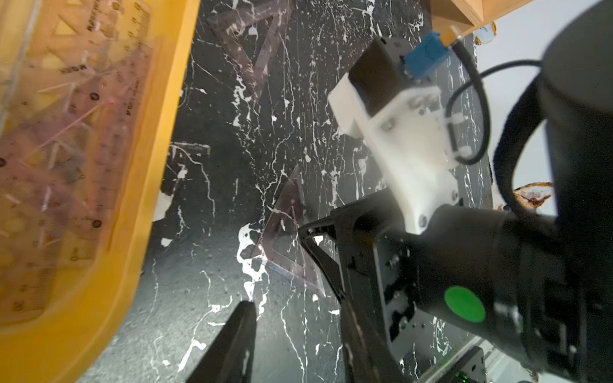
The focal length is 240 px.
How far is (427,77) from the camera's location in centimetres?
11.6

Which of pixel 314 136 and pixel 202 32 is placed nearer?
pixel 202 32

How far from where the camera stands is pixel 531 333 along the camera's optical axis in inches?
4.07

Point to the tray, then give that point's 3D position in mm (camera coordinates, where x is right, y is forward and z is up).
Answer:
(165, 116), at (-62, 103, 31)

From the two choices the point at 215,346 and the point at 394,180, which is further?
the point at 394,180

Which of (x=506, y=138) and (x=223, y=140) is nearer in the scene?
(x=506, y=138)

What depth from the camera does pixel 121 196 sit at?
14.1 cm

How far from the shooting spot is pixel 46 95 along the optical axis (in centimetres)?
12.0

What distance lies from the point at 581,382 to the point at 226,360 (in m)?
0.132

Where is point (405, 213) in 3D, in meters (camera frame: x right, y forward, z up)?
(0.051, 0.128, -0.010)

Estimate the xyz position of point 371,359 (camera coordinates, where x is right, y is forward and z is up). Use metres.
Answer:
(0.019, 0.072, -0.045)

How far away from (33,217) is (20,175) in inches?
0.81

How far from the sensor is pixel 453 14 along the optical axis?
0.388 metres

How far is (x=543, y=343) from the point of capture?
102mm

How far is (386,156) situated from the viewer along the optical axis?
12.8cm

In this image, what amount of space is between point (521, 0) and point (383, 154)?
39.1 centimetres

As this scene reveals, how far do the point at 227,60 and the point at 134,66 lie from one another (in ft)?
0.220

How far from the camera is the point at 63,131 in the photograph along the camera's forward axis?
0.407 feet
